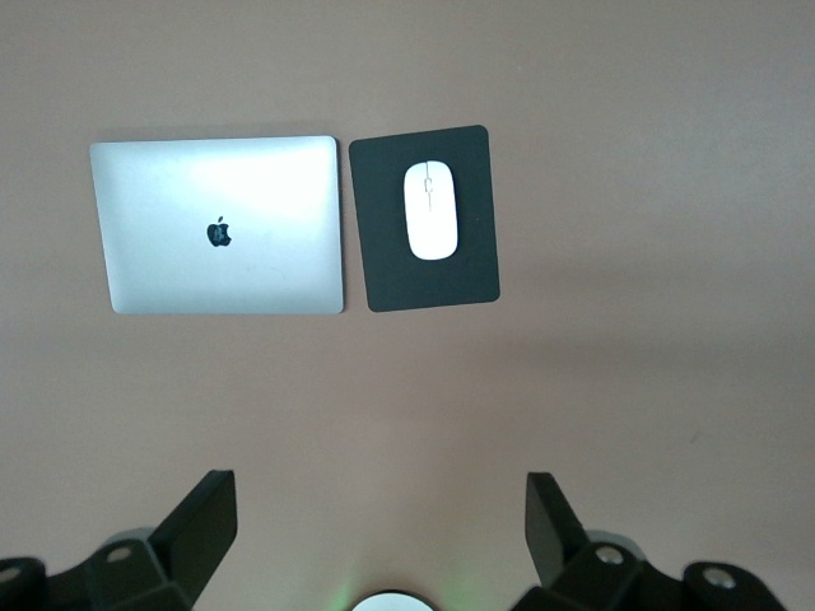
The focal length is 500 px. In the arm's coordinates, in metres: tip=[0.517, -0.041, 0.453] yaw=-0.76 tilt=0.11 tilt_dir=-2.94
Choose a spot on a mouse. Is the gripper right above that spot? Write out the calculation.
Mouse: pixel (431, 217)
Where the gripper would land: (426, 296)
Gap right in the image ≈ 0.007 m
Gap up in the image ≈ 0.097 m
Image right, in the arm's axes = (cos(yaw), sin(yaw)) = (cos(-0.76), sin(-0.76)) = (0.725, -0.689)
Image up, in the arm's axes = (-sin(yaw), cos(yaw)) = (0.689, 0.725)
Move = gap right · image right + gap up · image up = 0.007 · (0.725, -0.689) + 0.097 · (0.689, 0.725) = (0.072, 0.066) m
Target = tip + move = (0.517, -0.041) + (0.072, 0.066) = (0.589, 0.025) m
Distance to move = √(0.072² + 0.066²) = 0.098 m
Lined up (within 0.02 m)? 0.098 ≥ 0.02, so no
